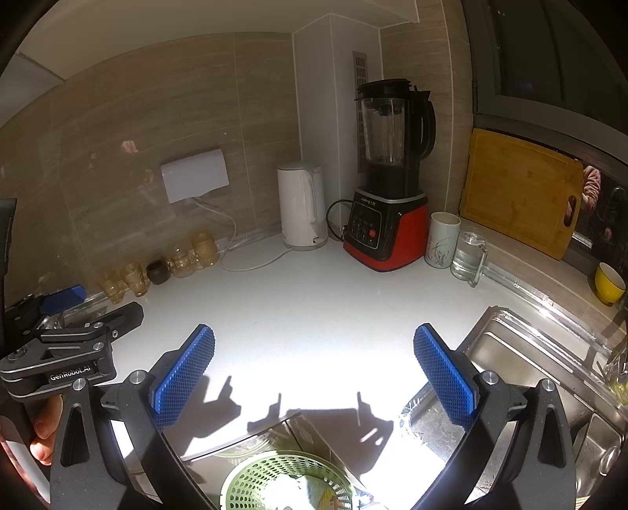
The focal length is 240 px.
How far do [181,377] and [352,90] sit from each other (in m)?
0.737

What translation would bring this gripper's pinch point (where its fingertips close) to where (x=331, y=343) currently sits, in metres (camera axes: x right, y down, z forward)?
(0.033, 0.125, 0.315)

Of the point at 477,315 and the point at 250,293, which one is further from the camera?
the point at 250,293

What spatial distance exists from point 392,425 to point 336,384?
11.9cm

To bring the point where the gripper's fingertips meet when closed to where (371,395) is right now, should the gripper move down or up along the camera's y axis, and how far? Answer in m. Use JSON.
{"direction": "down", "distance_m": 0.186}

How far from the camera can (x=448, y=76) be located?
1.392ft

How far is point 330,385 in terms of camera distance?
0.365 meters

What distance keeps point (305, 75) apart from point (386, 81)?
0.318 m

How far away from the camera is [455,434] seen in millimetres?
252

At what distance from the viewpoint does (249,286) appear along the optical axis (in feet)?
1.988

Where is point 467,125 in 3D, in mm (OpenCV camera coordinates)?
(457, -398, 532)

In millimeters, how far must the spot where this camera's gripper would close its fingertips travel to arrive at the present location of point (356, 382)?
301

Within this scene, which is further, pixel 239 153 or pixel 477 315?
pixel 239 153

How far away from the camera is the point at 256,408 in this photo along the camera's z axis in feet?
1.087

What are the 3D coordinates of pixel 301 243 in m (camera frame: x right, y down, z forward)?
(-0.038, -0.045, 0.730)

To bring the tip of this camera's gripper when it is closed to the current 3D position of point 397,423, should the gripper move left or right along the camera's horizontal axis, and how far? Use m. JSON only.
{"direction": "right", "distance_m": 0.127}

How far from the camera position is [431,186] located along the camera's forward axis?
630mm

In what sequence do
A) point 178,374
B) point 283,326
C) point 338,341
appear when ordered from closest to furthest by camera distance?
point 178,374, point 338,341, point 283,326

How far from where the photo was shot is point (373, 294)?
55.3 centimetres

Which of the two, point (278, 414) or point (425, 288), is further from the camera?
point (425, 288)

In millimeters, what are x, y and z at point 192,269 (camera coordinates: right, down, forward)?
(-372, 33, 675)

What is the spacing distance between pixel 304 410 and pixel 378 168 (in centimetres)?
54.0

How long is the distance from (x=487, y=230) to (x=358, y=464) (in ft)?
2.288

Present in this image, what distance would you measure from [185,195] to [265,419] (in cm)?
58.1

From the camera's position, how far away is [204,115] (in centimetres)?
55.5

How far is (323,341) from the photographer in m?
0.449

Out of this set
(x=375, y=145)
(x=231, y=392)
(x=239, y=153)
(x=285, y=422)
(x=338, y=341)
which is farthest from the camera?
(x=239, y=153)
